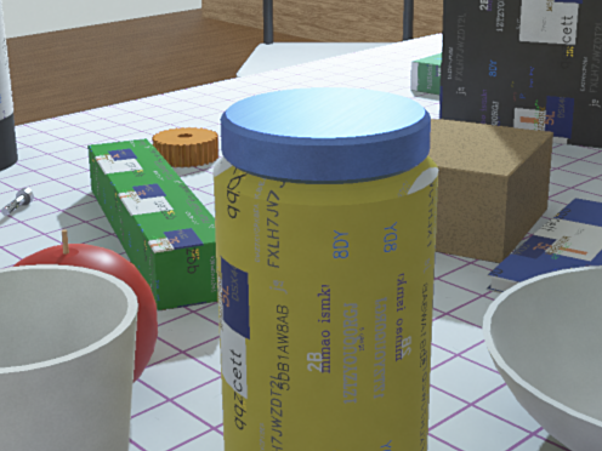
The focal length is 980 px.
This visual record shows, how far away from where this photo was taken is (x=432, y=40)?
1.217 metres

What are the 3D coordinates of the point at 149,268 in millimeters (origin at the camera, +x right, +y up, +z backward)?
(-81, -23, -524)

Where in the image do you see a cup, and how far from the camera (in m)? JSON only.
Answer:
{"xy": [26, 422], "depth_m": 0.279}

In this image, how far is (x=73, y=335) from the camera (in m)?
0.342

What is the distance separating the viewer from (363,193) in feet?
0.988

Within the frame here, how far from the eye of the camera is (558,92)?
0.784m

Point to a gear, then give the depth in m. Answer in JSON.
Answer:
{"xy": [187, 146], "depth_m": 0.743}

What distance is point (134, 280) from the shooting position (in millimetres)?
418

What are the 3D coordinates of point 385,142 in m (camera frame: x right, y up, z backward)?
(0.025, 0.025, -0.299)

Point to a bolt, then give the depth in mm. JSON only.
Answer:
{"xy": [20, 200], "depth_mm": 661}

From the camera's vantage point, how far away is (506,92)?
80.3 cm

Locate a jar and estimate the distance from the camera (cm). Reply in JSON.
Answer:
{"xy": [325, 307], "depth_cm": 31.1}

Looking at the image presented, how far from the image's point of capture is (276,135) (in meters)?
0.299

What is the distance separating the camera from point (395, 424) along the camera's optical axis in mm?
335
